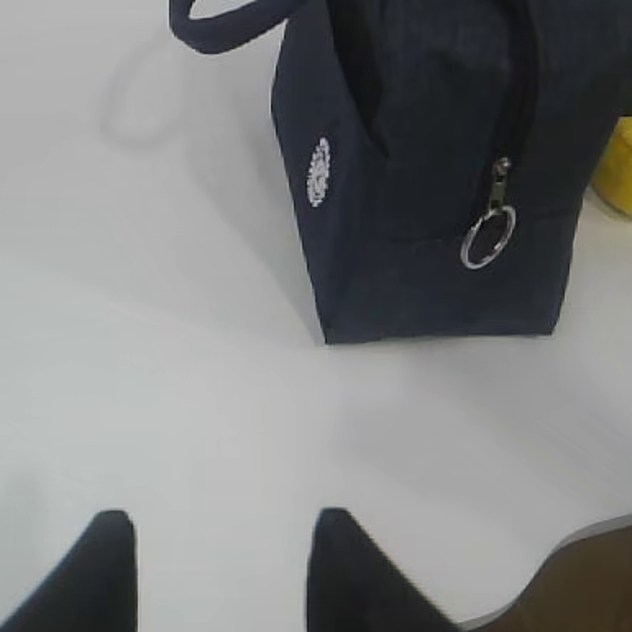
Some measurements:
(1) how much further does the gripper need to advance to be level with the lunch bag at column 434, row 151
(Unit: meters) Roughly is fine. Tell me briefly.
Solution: Approx. 0.23 metres.
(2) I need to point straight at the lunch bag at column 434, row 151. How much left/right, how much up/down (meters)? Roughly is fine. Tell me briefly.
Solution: Move 0.09 metres to the right and 0.04 metres up.
